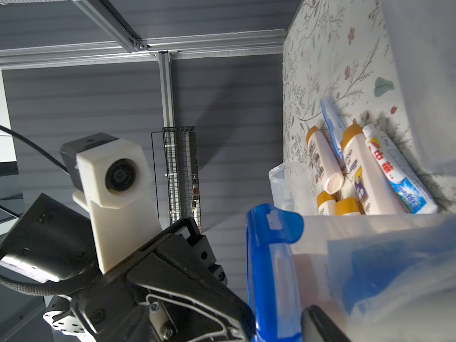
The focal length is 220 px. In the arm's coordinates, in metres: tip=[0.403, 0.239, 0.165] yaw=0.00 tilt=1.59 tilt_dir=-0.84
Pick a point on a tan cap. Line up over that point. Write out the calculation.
Tan cap: at (348, 205)
Where the gripper would land: (270, 318)
Error right in the picture ≈ 0.157 m
Error up in the picture ≈ -0.098 m (measured parallel to the ground, though from here the point appears above the landing spot)
Picture right, in the arm's axes = (cos(yaw), sin(yaw)) = (cos(0.00), sin(0.00)) = (1.000, 0.000)
Picture up, in the arm's axes = (-sin(yaw), cos(yaw)) = (0.000, 1.000)
Move = error right × picture right + error up × picture up = 0.157 × (1.000, 0.000) + (-0.098) × (0.000, 1.000) = (0.157, -0.098) m
Goal = tip + move = (0.403, 0.239) + (0.157, -0.098) = (0.560, 0.141) m
Length of the move = √(0.157² + (-0.098)²) = 0.185 m
Lined up to begin with (within 0.02 m)? 0.185 ≥ 0.02, so no
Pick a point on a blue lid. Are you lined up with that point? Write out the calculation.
Blue lid: at (275, 226)
Where the gripper would land: (270, 318)
Error right in the picture ≈ 0.003 m
Error up in the picture ≈ -0.038 m (measured parallel to the ground, though from here the point appears above the landing spot)
Picture right, in the arm's axes = (cos(yaw), sin(yaw)) = (cos(0.00), sin(0.00)) = (1.000, 0.000)
Picture up, in the arm's axes = (-sin(yaw), cos(yaw)) = (0.000, 1.000)
Move = error right × picture right + error up × picture up = 0.003 × (1.000, 0.000) + (-0.038) × (0.000, 1.000) = (0.003, -0.038) m
Goal = tip + move = (0.403, 0.239) + (0.003, -0.038) = (0.406, 0.201) m
Length of the move = √(0.003² + (-0.038)²) = 0.038 m
Lined up (within 0.02 m)? 0.038 ≥ 0.02, so no
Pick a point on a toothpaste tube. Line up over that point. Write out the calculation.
Toothpaste tube: at (416, 199)
Where the gripper would land: (270, 318)
Error right in the picture ≈ 0.066 m
Error up in the picture ≈ -0.074 m (measured parallel to the ground, though from here the point appears above the landing spot)
Picture right, in the arm's axes = (cos(yaw), sin(yaw)) = (cos(0.00), sin(0.00)) = (1.000, 0.000)
Picture up, in the arm's axes = (-sin(yaw), cos(yaw)) = (0.000, 1.000)
Move = error right × picture right + error up × picture up = 0.066 × (1.000, 0.000) + (-0.074) × (0.000, 1.000) = (0.066, -0.074) m
Goal = tip + move = (0.403, 0.239) + (0.066, -0.074) = (0.469, 0.165) m
Length of the move = √(0.066² + (-0.074)²) = 0.099 m
Lined up to begin with (within 0.02 m)? 0.099 ≥ 0.02, so no
